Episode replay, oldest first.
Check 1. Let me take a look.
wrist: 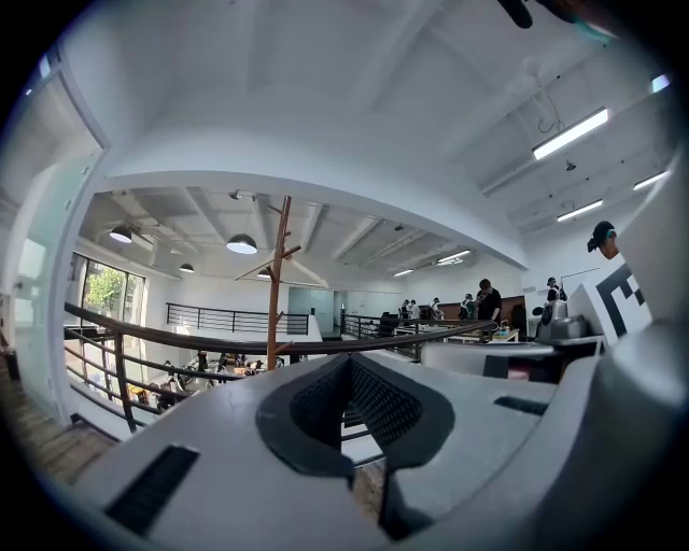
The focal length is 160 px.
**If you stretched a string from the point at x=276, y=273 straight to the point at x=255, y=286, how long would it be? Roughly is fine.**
22 feet

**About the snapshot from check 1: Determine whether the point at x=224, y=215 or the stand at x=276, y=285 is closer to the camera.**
the stand at x=276, y=285

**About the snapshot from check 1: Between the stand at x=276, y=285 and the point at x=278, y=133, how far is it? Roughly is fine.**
5 feet

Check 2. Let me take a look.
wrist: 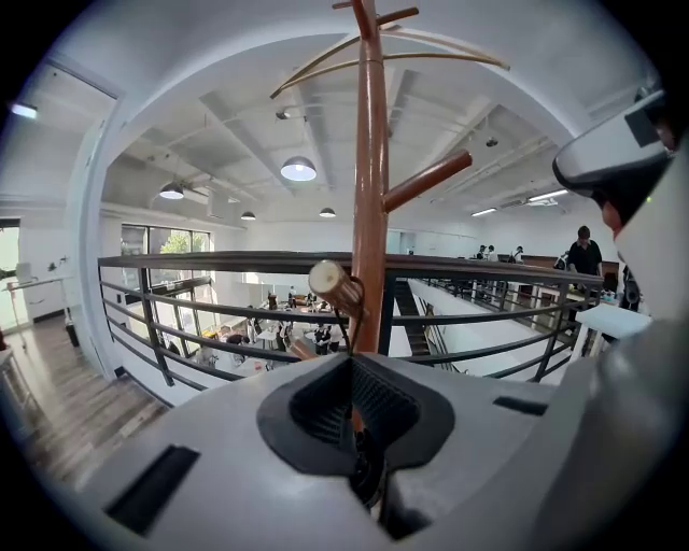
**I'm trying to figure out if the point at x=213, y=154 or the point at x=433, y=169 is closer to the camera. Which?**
the point at x=433, y=169

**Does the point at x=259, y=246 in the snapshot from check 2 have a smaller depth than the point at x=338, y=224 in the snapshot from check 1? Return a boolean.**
false

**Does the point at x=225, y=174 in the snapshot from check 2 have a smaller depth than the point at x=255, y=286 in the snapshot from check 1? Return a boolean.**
true

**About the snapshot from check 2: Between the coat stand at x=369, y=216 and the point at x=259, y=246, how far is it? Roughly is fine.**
25 feet

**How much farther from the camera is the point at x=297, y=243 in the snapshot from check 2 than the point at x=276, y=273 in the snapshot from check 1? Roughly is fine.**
20 feet

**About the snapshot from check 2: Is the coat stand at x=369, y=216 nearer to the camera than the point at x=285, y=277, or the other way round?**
the coat stand at x=369, y=216

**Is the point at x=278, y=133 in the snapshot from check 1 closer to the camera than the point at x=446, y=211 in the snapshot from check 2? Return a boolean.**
true

